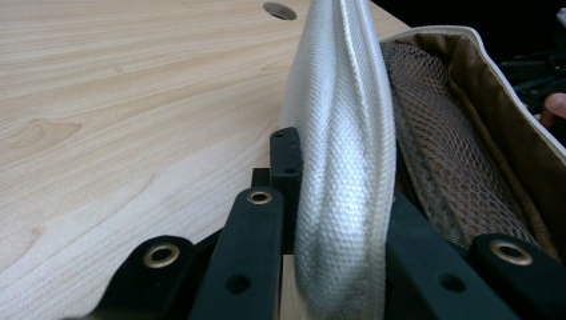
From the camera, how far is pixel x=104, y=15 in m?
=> 0.282 meters
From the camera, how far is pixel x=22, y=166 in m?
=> 0.169 meters
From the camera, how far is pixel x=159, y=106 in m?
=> 0.231 meters
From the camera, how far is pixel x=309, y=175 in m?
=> 0.082 meters
